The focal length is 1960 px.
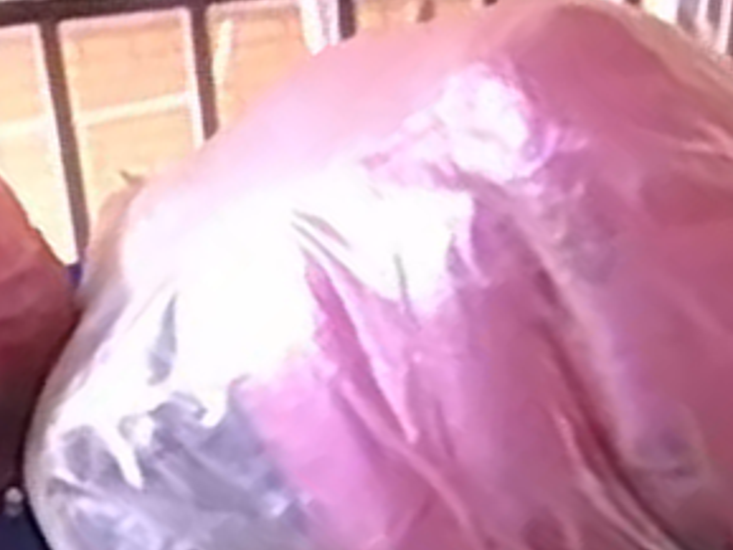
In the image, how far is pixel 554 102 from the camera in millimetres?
1056

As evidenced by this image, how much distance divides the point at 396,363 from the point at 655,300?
6.73 inches

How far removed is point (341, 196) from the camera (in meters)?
1.152

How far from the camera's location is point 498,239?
1.086m

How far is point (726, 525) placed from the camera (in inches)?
42.80

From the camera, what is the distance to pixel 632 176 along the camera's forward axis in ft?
3.364

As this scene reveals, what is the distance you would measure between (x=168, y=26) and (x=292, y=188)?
0.275m

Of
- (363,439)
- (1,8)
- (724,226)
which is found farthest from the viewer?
(1,8)

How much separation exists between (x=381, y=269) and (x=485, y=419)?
10.9 centimetres

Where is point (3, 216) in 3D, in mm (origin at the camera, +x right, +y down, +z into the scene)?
(-243, -39, 1315)

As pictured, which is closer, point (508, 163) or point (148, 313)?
point (508, 163)

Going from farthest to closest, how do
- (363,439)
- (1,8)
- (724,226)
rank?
(1,8)
(363,439)
(724,226)

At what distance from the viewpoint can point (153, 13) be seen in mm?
1402

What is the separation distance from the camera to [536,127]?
106.0 centimetres

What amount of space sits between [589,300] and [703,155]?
10.0 cm

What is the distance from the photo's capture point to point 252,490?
1.161 metres

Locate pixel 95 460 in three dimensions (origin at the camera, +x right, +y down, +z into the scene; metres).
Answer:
(-0.166, 0.113, 1.192)

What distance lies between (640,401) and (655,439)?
25 mm

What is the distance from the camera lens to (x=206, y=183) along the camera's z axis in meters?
1.236

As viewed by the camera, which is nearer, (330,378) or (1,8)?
(330,378)

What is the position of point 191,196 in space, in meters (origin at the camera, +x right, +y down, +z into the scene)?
(-0.110, -0.050, 1.239)

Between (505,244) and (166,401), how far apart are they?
24.5 cm

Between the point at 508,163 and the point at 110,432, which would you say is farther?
the point at 110,432
